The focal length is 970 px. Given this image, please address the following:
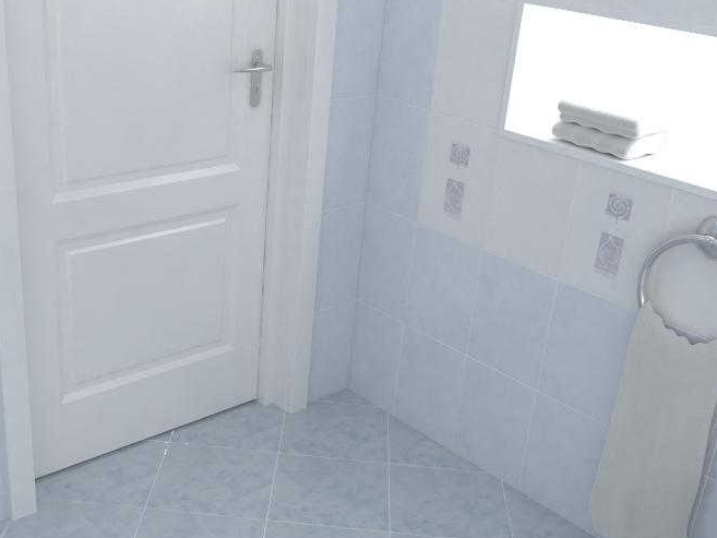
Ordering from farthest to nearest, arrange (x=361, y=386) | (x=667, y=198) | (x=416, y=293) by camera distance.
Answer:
(x=361, y=386) > (x=416, y=293) > (x=667, y=198)

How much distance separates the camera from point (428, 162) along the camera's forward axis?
2.81 metres

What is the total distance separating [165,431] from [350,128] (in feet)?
3.53

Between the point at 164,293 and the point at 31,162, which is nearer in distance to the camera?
the point at 31,162

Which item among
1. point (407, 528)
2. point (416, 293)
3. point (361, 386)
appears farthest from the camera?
point (361, 386)

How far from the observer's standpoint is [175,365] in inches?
112

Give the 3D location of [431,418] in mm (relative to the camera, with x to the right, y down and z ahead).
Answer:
(227, 467, 3017)

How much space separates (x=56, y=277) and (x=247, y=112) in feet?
2.32

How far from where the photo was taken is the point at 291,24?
2687 millimetres

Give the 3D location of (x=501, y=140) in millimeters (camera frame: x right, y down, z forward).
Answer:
(376, -338, 2614)

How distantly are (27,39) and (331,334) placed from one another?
1.36 meters

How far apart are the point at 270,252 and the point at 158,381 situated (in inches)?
20.2

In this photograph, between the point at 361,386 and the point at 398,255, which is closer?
the point at 398,255

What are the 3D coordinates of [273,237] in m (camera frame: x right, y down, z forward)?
(-0.26, -0.09, 2.91)

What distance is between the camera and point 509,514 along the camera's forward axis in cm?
270

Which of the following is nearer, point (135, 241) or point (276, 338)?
point (135, 241)

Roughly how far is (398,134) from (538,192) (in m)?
0.51

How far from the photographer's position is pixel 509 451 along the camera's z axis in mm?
2811

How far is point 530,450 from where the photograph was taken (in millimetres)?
2750

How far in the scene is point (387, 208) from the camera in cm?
297

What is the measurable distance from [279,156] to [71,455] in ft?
3.43

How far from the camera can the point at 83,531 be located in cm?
244

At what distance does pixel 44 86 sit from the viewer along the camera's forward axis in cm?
227
